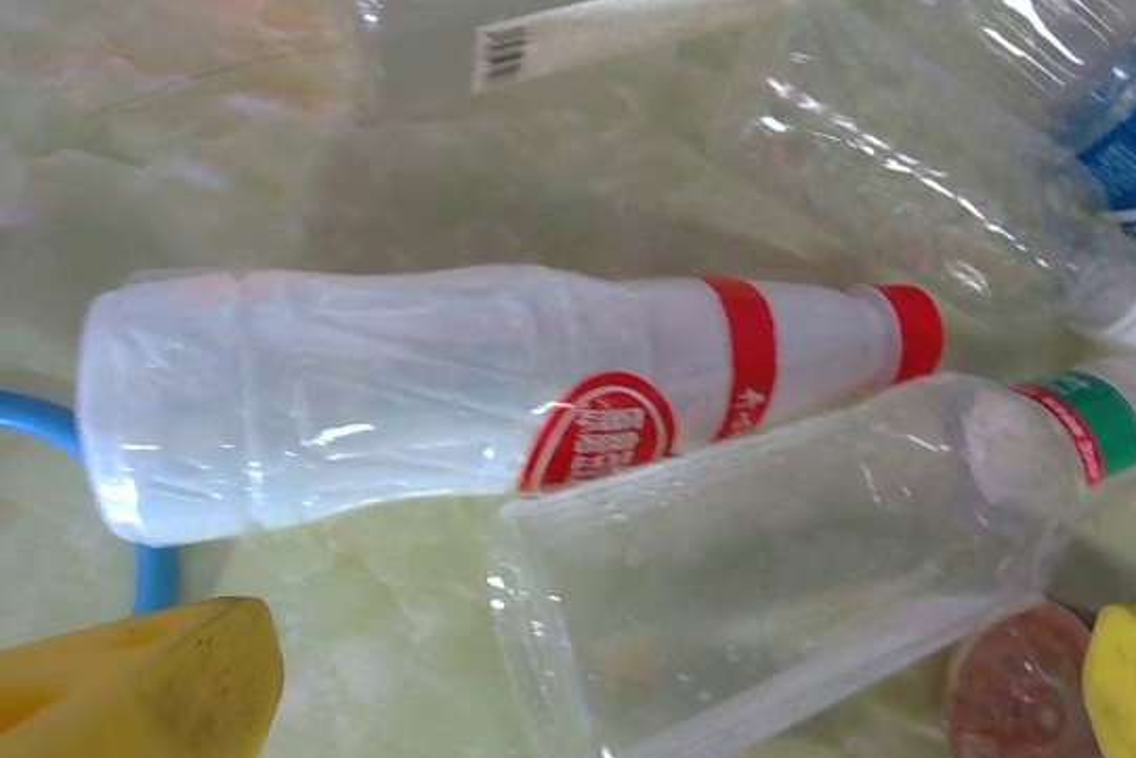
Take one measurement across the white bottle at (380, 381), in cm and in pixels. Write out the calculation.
Real size ≈ 20.4 cm
Endpoints: (79, 424), (936, 304)
Size in pixels = √((936 − 79)² + (424 − 304)²) = 865 px
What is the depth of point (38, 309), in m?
0.201
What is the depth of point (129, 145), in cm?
21.5
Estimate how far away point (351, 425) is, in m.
0.164
